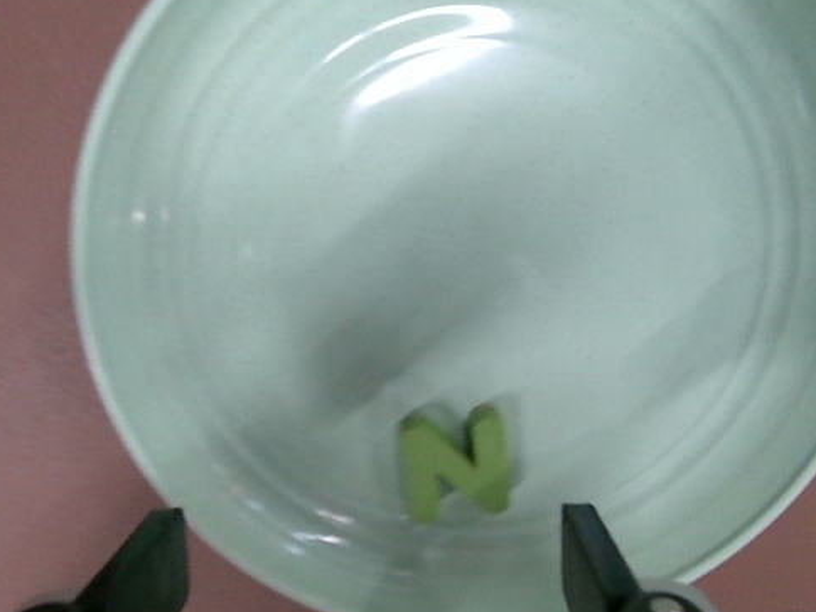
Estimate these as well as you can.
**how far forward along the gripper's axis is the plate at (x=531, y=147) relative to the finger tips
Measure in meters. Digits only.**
0.016

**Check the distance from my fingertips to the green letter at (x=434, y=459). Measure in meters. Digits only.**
0.027

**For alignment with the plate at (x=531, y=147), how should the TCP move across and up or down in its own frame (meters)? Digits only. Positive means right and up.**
[0.041, 0.093]

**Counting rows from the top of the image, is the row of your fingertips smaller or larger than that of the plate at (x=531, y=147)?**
larger

